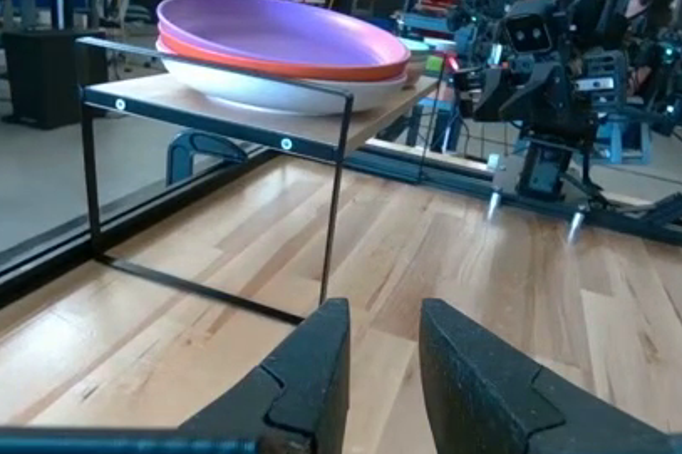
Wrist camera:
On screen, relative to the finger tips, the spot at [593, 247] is higher.
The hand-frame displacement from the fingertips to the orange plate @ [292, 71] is 43 mm left, 31 mm up and 269 mm forward.
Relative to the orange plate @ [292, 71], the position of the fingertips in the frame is lower.
